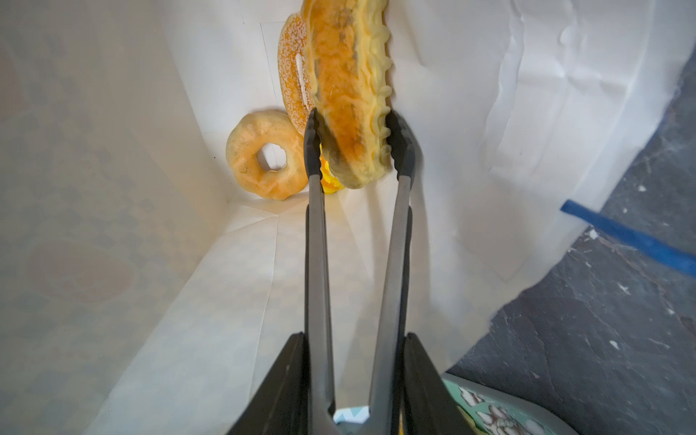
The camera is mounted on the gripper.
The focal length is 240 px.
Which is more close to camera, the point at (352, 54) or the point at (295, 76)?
The point at (352, 54).
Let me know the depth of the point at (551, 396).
Approximately 20.5 centimeters.
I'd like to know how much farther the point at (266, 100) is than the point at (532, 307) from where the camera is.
Approximately 5.8 centimeters.
